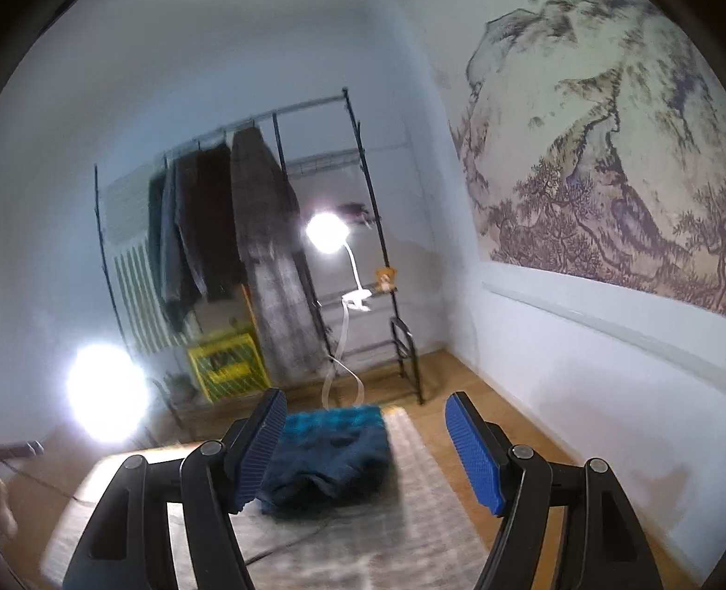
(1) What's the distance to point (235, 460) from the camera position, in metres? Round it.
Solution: 0.07 m, roughly.
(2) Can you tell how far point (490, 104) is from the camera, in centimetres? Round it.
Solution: Around 73 cm.
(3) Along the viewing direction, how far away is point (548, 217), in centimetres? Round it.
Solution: 67 cm.
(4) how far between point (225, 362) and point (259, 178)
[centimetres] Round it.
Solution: They're about 78 cm apart.
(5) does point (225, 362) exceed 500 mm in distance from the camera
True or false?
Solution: true
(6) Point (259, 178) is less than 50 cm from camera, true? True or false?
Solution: false
